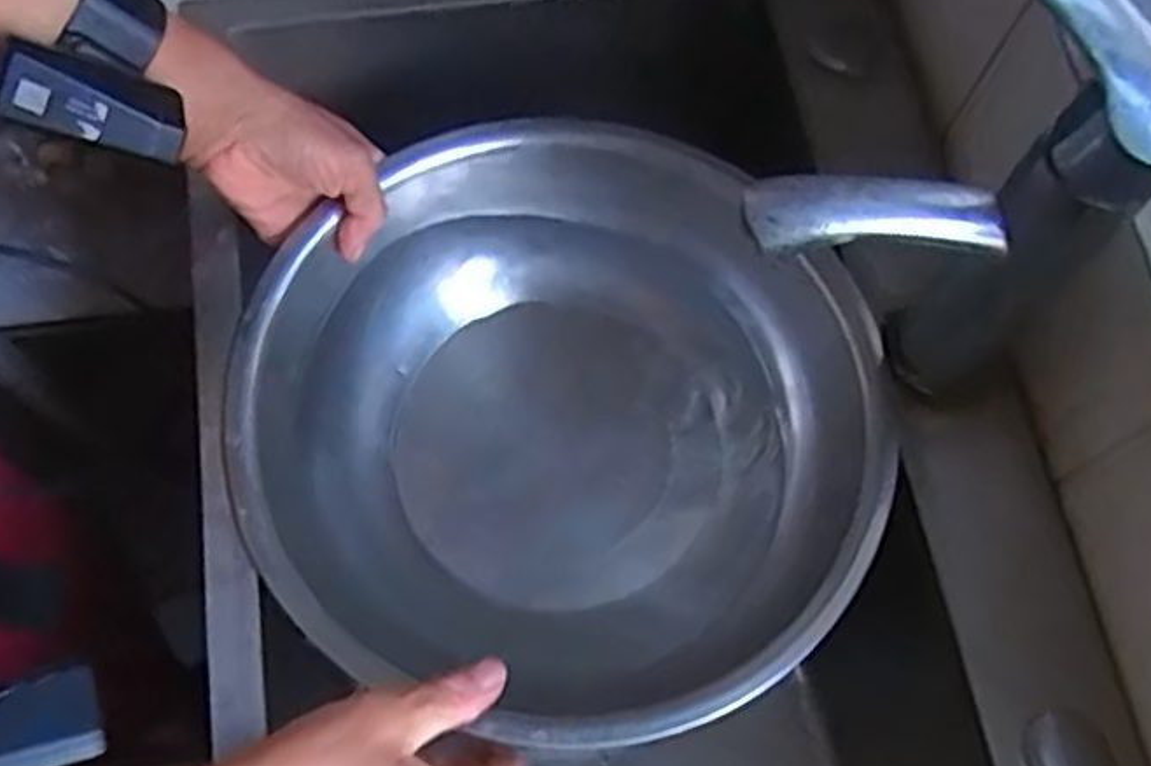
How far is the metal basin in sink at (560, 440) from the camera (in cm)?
53.0
